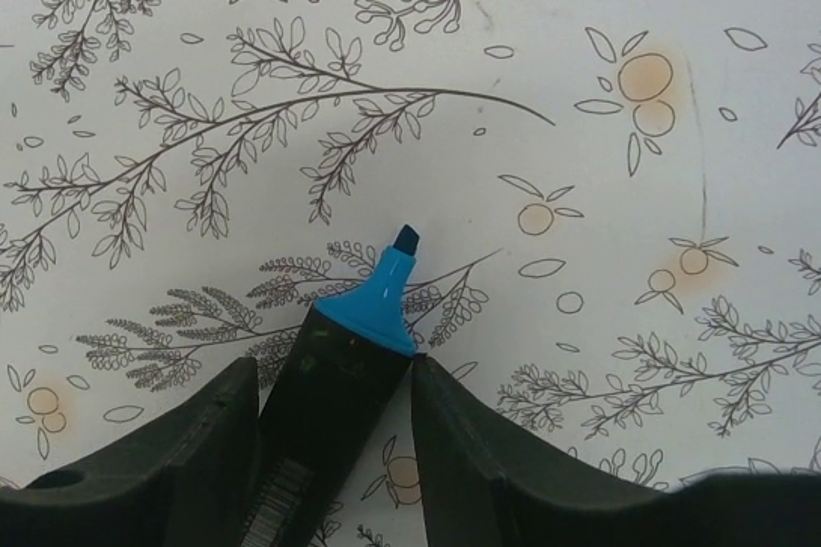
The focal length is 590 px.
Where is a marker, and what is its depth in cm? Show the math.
Location: (350, 356)
Edge pixels: (277, 381), (373, 429)
Size in pixels = √((373 - 277)² + (429 - 381)²) = 107 px
Real size ≈ 2.6 cm
Distance from the camera = focal length · real size / size in pixels = 590 · 2.6 / 107 = 14.3 cm
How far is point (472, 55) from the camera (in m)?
0.144
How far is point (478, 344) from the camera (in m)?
0.151
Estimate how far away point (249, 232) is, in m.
0.153
